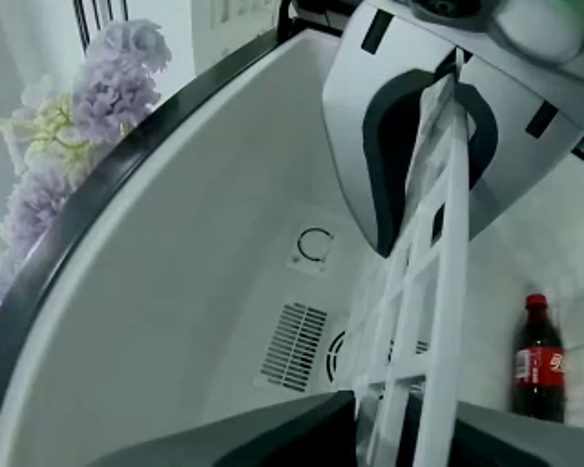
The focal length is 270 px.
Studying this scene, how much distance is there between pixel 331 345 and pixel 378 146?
0.732ft

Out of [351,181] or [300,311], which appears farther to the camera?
[300,311]

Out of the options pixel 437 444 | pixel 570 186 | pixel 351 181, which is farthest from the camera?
pixel 570 186

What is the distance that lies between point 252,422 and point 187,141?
0.389ft

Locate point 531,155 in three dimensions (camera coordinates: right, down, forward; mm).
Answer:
(81, -30, 71)

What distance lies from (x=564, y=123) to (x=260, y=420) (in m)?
0.136

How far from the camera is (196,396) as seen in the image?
222 millimetres

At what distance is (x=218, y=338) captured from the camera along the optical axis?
24.7 cm

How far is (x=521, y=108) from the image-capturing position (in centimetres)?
6.6

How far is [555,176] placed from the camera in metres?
0.183

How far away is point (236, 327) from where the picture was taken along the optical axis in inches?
11.03

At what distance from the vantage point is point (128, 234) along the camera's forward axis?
0.371 ft

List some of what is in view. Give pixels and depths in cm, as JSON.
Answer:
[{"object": "cola bottle", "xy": [535, 362], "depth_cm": 20.2}]

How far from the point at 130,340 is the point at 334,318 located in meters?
0.207

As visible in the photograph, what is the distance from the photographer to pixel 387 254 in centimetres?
13.3

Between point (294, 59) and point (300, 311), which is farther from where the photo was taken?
point (300, 311)

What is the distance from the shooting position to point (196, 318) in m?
0.195

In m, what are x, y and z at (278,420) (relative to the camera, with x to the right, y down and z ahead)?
(-0.007, 0.055, 0.073)
